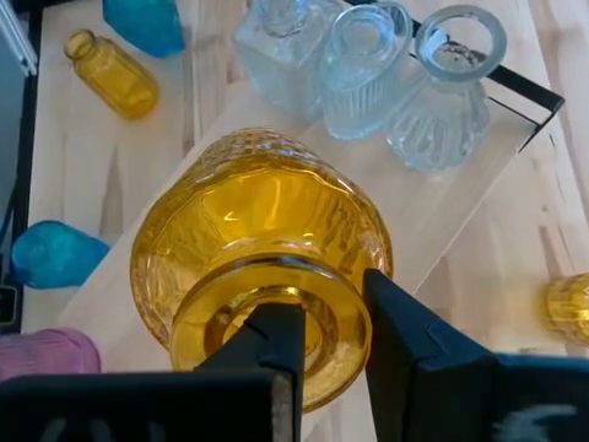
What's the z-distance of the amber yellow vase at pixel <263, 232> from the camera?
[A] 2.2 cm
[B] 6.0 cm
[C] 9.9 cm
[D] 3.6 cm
C

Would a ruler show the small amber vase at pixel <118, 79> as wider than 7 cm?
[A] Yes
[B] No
B

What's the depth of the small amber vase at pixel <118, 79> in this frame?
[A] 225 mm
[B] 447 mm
B

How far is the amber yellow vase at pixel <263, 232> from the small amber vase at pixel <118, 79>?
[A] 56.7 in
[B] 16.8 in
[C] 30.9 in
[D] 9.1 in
B

